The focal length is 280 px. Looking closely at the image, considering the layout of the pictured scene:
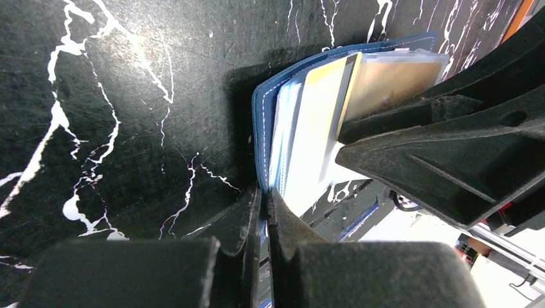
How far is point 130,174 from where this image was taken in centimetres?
9.8

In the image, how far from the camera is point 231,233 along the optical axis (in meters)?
0.083

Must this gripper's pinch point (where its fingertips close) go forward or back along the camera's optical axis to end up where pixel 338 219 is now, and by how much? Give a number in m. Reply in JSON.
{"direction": "forward", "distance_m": 0.145}

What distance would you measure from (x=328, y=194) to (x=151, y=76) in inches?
7.19

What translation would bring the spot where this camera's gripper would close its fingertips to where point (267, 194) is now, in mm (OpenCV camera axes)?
(2, 0, -17)

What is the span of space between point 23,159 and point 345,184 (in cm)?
22.7

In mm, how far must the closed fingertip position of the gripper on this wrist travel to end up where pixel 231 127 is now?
43

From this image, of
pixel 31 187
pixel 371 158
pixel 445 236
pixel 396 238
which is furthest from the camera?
pixel 445 236

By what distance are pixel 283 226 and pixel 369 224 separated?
13.79 inches

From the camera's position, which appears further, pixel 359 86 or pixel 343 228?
pixel 343 228

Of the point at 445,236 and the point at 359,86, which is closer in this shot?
the point at 359,86

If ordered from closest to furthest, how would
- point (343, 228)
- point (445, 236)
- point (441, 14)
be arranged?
point (441, 14) → point (343, 228) → point (445, 236)

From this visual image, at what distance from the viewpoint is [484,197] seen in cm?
13.7

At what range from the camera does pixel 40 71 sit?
67mm

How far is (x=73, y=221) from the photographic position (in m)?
0.091

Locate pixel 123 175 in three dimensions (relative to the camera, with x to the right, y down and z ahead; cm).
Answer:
(-5.0, 0.7, 9.6)

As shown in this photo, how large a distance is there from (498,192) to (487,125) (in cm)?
3.8

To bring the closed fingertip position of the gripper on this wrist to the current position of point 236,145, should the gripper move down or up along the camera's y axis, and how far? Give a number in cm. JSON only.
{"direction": "up", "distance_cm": 2.3}

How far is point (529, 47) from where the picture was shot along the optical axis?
131 mm

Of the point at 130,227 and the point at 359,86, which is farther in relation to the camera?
the point at 359,86

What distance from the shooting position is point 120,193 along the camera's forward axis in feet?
0.324

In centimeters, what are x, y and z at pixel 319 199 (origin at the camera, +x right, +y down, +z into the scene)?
(4.3, 3.6, 22.9)

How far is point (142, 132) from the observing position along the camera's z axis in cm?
9.4

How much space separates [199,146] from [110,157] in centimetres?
3.4

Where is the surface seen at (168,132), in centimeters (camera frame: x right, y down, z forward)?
(-3.6, -0.9, 10.1)

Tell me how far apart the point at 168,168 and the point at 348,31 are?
11.5cm

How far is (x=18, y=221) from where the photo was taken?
0.080 metres
